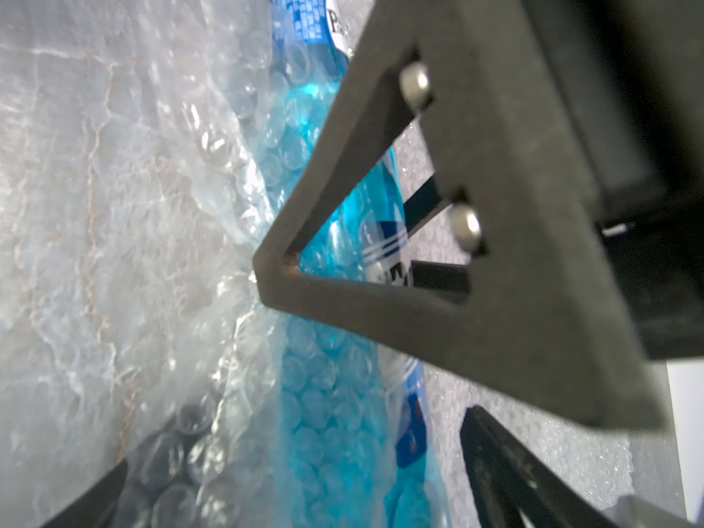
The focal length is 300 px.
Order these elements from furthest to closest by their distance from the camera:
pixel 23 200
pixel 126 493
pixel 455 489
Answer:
1. pixel 455 489
2. pixel 23 200
3. pixel 126 493

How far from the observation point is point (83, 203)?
0.294ft

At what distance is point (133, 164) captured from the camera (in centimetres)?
9.9

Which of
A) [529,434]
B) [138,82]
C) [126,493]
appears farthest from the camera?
[529,434]

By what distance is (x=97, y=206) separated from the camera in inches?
3.62

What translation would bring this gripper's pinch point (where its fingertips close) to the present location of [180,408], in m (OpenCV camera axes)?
(-0.052, -0.002, 0.004)

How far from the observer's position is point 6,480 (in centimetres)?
7.4

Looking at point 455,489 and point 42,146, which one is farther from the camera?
point 455,489

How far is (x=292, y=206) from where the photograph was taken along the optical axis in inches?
2.87

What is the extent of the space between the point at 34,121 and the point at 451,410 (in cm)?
21.7

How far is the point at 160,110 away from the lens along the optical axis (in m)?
0.106

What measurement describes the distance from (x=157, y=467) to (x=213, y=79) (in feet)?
0.427

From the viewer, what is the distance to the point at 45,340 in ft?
0.266

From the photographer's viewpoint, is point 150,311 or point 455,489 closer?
point 150,311

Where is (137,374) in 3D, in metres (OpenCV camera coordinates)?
(-0.072, 0.034, 0.093)

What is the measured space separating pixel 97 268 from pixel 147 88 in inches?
2.57

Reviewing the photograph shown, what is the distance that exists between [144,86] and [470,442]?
16.2 cm

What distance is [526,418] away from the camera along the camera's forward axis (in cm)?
21.9

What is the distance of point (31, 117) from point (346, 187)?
0.349ft

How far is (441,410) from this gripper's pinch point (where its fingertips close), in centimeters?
9.8

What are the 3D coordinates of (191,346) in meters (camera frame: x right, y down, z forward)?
(-0.059, 0.028, 0.103)

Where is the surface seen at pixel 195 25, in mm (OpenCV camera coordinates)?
(-66, -94, 118)

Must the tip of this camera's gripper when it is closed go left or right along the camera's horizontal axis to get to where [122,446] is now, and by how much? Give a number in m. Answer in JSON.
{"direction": "left", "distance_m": 0.065}

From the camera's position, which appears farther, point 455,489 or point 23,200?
point 455,489

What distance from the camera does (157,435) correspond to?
93 mm

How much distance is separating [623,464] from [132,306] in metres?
0.403

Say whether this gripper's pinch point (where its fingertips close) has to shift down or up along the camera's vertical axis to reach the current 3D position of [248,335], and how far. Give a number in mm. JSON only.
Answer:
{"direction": "up", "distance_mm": 23}
